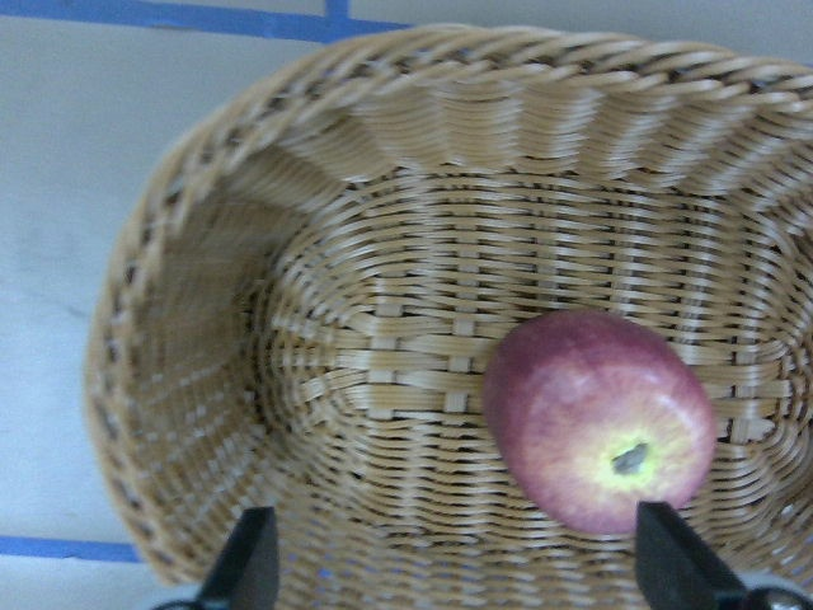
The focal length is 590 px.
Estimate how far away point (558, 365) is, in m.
0.188
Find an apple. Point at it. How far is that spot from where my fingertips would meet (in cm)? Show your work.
Where the fingertips would meet: pixel (452, 519), depth ≈ 16.0 cm
Apple: pixel (600, 418), depth ≈ 18.3 cm
Forward = object depth - fingertip depth = 18.3 - 16.0 = 2.3 cm
Right of the fingertips ≈ 4.7 cm
Down from the fingertips ≈ -2.3 cm
Total distance = √(forward² + right² + down²) = √(2.3² + 4.7² + (-2.3)²) = 5.7 cm
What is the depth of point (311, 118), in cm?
17.4
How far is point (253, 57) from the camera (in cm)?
23.4
